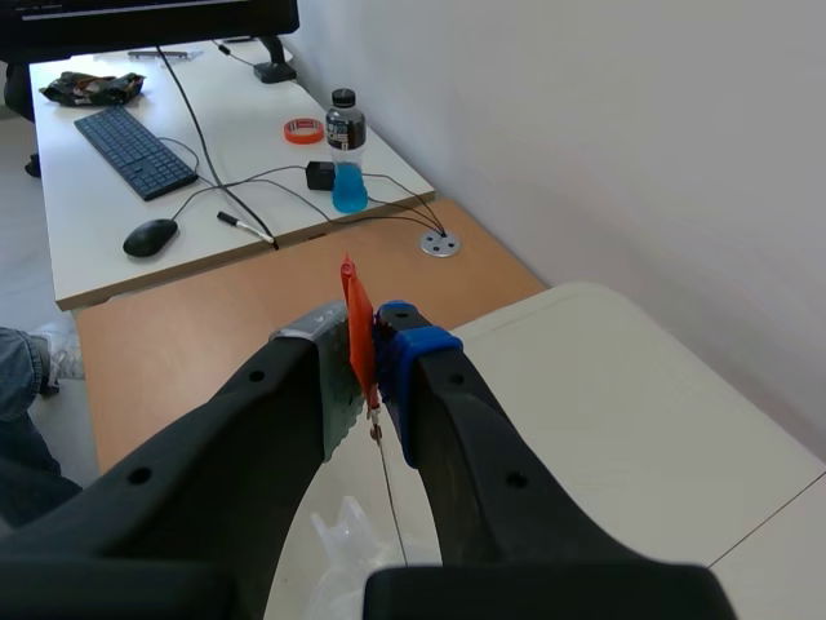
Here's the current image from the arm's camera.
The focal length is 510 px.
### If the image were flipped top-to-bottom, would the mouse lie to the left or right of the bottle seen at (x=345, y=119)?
left

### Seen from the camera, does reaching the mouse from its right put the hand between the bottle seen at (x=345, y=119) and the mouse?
yes

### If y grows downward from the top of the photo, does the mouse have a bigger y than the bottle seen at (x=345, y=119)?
yes

